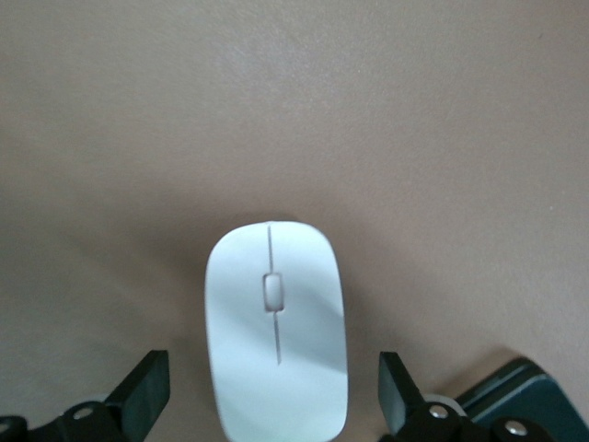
Next, the distance between the point at 462,307 and the point at 407,103. Measure in metres. A rough figure will do. Roughly 0.10 meters in a straight line.
Next, the distance between the point at 18,333 and the point at 558,362. Measure in metres. A rough figure will do. Roughly 0.27 meters in a straight line.
Next, the distance between the point at 241,345 and the point at 458,210. Measure in metres. A rough figure will do. Roughly 0.12 meters in a straight line.
please estimate depth for the point at 458,210
Measure in metres. A rough figure will do. The depth is 0.17 meters.
Depth estimate for the point at 407,103, please. Measure in metres. A rough figure will do. It's 0.16 meters away.
Which has the larger distance to the camera, the point at 537,417 or the point at 241,345? The point at 537,417 is further away.
